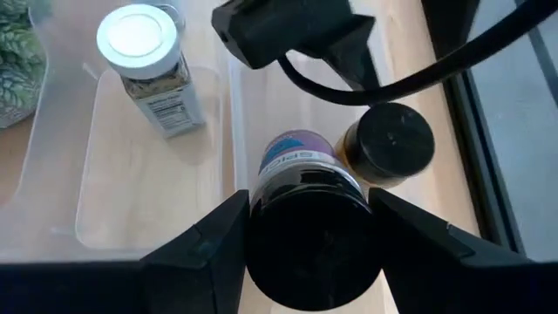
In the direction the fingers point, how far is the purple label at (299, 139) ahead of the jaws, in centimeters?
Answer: 2.6
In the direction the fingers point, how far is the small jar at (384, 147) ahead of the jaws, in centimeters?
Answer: 5.3
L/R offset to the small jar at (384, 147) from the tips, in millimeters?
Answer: right 49
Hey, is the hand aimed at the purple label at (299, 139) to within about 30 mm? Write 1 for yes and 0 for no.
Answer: 1
